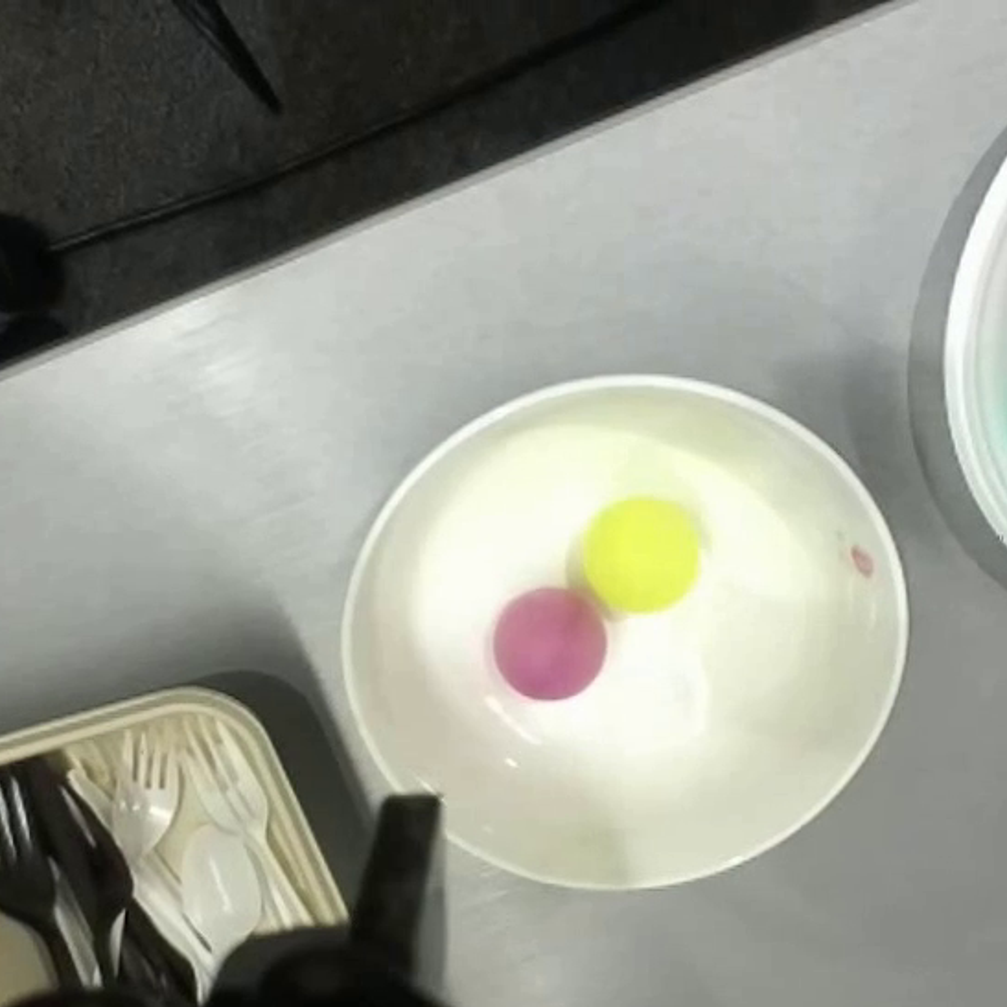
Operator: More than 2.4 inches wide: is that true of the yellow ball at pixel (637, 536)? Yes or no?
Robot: No.
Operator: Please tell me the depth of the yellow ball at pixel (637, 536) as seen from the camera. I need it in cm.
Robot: 44.1 centimetres.
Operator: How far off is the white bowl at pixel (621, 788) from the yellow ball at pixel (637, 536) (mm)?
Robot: 97 millimetres.
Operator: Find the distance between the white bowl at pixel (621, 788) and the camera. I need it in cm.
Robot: 48.6 centimetres.
